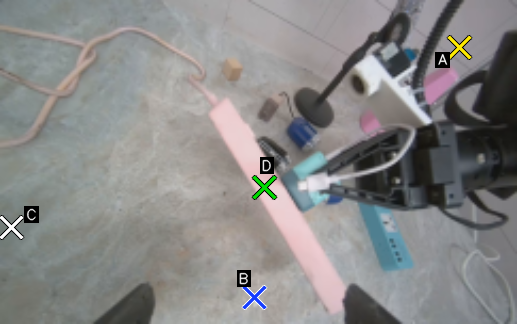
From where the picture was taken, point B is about twenty-four centimetres away.
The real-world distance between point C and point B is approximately twenty-six centimetres.
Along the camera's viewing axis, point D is twenty centimetres out.
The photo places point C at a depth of seventeen centimetres.
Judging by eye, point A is sixty-six centimetres from the camera.
